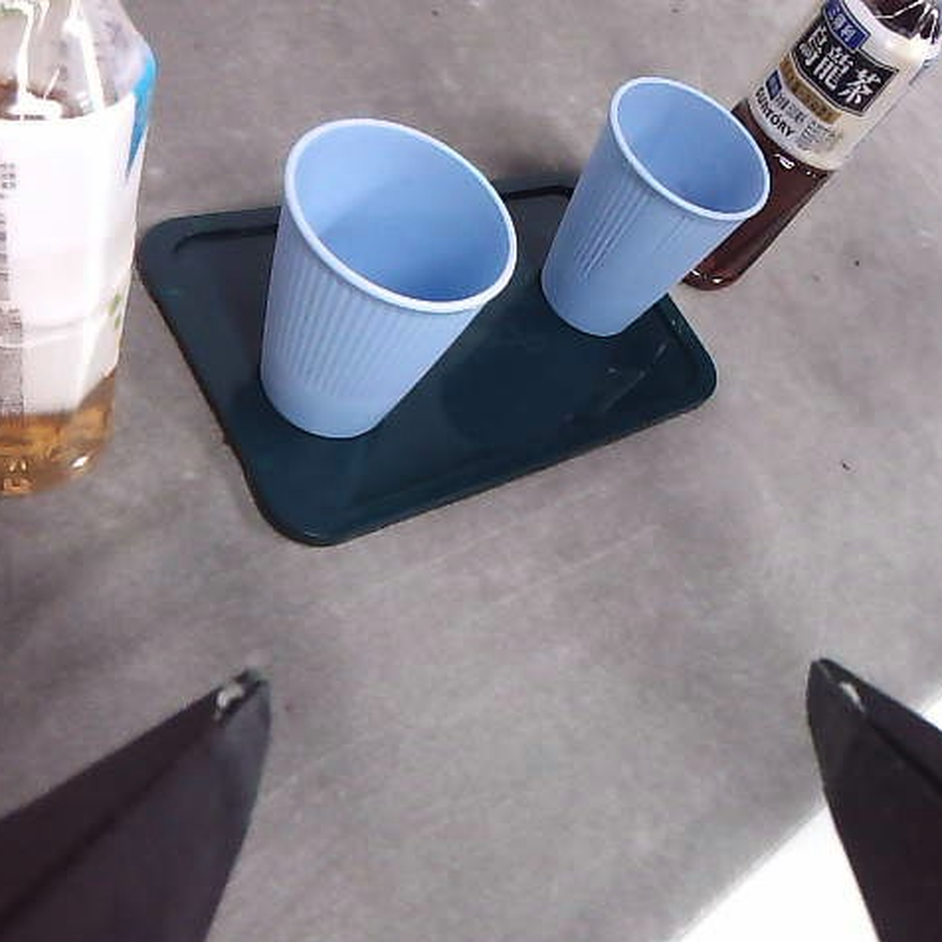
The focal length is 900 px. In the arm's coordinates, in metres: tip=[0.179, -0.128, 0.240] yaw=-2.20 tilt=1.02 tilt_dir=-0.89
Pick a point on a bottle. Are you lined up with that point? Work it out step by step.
Bottle: at (863, 50)
Spot straight below the gripper: (283, 935)
Error right in the picture ≈ 0.172 m
Error up in the picture ≈ 0.336 m
Picture right, in the arm's axes = (cos(yaw), sin(yaw)) = (cos(-2.20), sin(-2.20)) = (-0.589, -0.808)
Picture up, in the arm's axes = (-sin(yaw), cos(yaw)) = (0.808, -0.589)
Move = error right · picture right + error up · picture up = 0.172 · (-0.589, -0.808) + 0.336 · (0.808, -0.589) = (0.170, -0.337) m
New position = tip + move = (0.179, -0.128) + (0.170, -0.337) = (0.349, -0.465) m
Distance to move = √(0.170² + (-0.337)²) = 0.377 m
Lined up (within 0.02 m)? 0.377 ≥ 0.02, so no
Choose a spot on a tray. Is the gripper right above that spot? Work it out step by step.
Tray: at (529, 394)
Spot straight below the gripper: (283, 935)
Error right in the picture ≈ 0.080 m
Error up in the picture ≈ 0.241 m
Picture right, in the arm's axes = (cos(yaw), sin(yaw)) = (cos(-2.20), sin(-2.20)) = (-0.589, -0.808)
Picture up, in the arm's axes = (-sin(yaw), cos(yaw)) = (0.808, -0.589)
Move = error right · picture right + error up · picture up = 0.080 · (-0.589, -0.808) + 0.241 · (0.808, -0.589) = (0.148, -0.207) m
New position = tip + move = (0.179, -0.128) + (0.148, -0.207) = (0.327, -0.335) m
Distance to move = √(0.148² + (-0.207)²) = 0.254 m
Lined up (within 0.02 m)? 0.254 ≥ 0.02, so no
